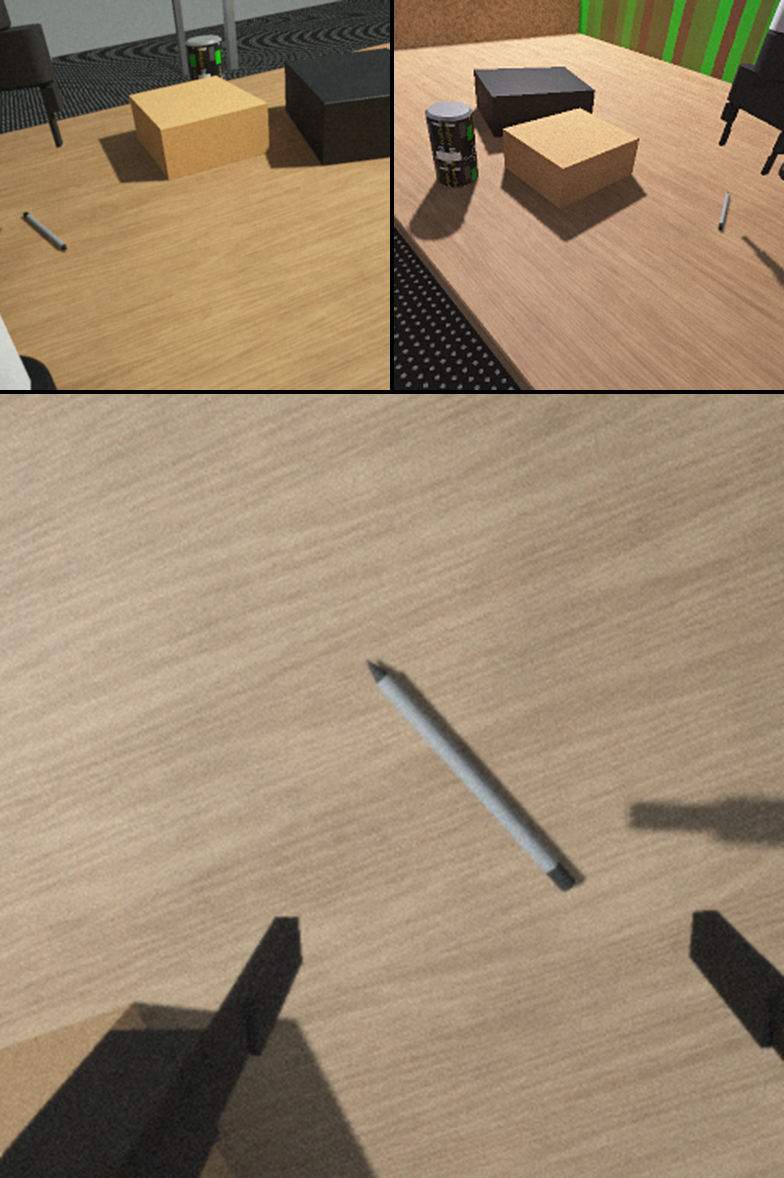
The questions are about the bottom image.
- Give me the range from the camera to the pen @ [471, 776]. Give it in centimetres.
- 20.9 centimetres
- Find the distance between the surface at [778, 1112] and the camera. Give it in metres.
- 0.241 metres
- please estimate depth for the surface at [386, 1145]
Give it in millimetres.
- 263 millimetres
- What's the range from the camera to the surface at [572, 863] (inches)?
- 8.7 inches
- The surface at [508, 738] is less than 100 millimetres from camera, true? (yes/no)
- No
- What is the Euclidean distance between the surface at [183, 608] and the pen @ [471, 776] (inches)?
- 4.7 inches
